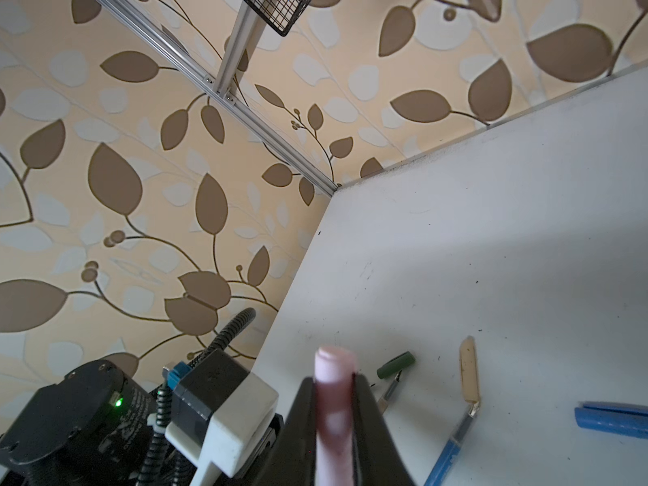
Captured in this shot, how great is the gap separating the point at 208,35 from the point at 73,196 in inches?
17.52

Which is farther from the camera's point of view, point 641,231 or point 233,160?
point 233,160

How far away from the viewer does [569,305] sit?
0.826 feet

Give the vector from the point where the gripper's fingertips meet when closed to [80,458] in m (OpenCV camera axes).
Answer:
(-0.144, 0.069, 0.071)

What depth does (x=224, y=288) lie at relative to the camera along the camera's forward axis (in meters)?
0.752

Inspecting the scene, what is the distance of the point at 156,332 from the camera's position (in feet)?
2.196

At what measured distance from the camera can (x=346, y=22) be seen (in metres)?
0.453

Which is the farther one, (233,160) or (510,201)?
(233,160)

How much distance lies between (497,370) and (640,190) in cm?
21.4

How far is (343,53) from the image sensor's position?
0.502 metres

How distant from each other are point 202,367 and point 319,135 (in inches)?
26.52

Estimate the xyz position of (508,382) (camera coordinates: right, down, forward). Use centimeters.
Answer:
(17.9, 12.6, 26.1)

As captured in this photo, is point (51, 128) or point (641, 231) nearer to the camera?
point (641, 231)

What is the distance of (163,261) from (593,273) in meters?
0.780

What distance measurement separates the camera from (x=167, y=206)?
27.28 inches

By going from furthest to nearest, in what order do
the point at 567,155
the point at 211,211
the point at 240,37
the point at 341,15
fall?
1. the point at 211,211
2. the point at 240,37
3. the point at 341,15
4. the point at 567,155

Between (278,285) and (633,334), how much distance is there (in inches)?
28.77

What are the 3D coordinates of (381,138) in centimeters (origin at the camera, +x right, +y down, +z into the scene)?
(13.8, -23.3, 63.7)

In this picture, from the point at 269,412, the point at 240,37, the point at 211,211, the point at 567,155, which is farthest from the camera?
the point at 211,211

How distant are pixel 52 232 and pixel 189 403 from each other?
67.5 cm

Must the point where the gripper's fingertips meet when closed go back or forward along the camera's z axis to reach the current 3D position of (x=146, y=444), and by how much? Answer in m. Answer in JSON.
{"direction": "forward", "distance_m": 0.095}

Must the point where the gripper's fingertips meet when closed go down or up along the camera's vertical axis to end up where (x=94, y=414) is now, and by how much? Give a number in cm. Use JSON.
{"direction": "down", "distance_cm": 4.8}

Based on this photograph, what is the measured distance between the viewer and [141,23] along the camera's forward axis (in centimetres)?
66.1

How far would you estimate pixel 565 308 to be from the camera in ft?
0.830

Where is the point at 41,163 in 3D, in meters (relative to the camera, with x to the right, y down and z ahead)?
(-0.582, -0.154, 0.581)

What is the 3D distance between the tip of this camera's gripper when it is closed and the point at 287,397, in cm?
49.4

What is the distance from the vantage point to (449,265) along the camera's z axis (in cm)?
38.2
